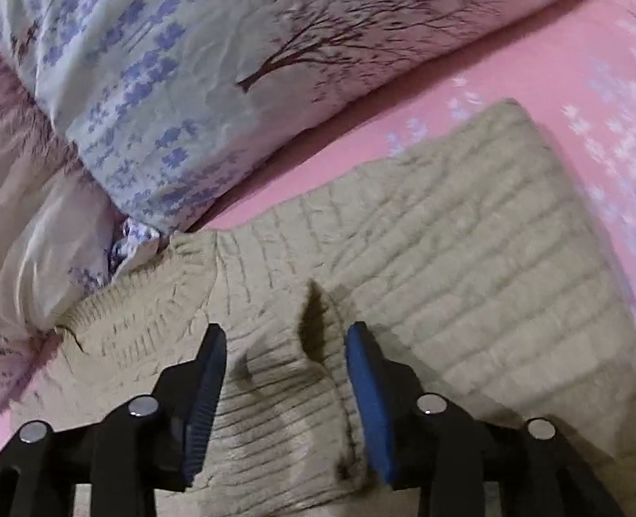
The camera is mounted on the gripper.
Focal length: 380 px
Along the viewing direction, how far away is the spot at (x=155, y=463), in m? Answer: Close to 0.065 m.
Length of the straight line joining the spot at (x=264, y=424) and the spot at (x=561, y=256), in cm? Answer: I get 11.8 cm.
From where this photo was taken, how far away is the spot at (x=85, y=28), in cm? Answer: Maybe 13.8 cm.
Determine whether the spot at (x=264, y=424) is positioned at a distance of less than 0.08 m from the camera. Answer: no
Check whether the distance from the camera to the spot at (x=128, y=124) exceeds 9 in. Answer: no
